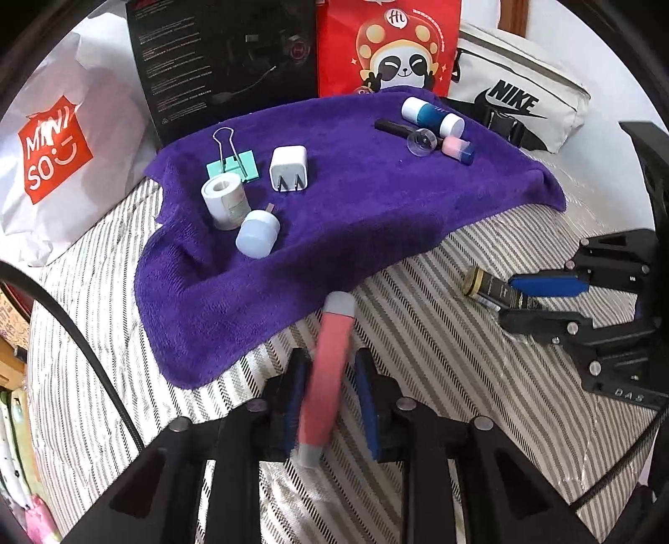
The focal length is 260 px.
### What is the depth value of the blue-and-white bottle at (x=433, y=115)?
approx. 23.1 cm

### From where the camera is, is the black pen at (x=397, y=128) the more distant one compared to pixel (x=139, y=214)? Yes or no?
yes

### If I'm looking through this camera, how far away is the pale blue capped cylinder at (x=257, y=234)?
approx. 13.9 cm

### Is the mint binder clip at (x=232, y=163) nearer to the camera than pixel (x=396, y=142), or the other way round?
the mint binder clip at (x=232, y=163)

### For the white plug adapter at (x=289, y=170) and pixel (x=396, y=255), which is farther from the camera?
the white plug adapter at (x=289, y=170)

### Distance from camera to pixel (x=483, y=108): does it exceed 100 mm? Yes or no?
yes

